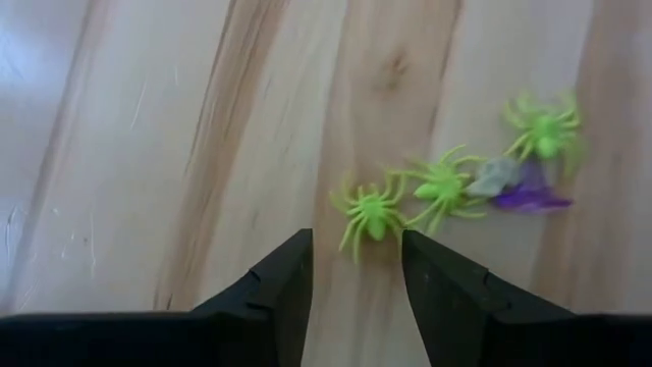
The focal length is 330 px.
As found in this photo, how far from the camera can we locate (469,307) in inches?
2.56

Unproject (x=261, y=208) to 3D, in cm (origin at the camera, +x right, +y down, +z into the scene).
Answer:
(-2.5, 0.8, 12.0)

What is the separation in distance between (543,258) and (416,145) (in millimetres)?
60

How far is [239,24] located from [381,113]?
2.46 inches

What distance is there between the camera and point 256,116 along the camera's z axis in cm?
12.1

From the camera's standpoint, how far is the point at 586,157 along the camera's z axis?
115 millimetres

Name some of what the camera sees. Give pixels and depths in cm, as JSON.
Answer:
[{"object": "yellow-green spider", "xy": [371, 212], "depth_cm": 11.6}]

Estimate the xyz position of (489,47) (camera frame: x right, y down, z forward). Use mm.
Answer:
(58, -50, 118)

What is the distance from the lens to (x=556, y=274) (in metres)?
0.12

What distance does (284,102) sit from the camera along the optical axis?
121 mm

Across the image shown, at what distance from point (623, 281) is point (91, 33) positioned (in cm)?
21.5

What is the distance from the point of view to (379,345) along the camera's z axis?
0.384 ft

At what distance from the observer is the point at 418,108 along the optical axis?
11.9 centimetres

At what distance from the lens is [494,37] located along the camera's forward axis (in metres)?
0.12

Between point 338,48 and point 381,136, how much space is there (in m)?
0.04
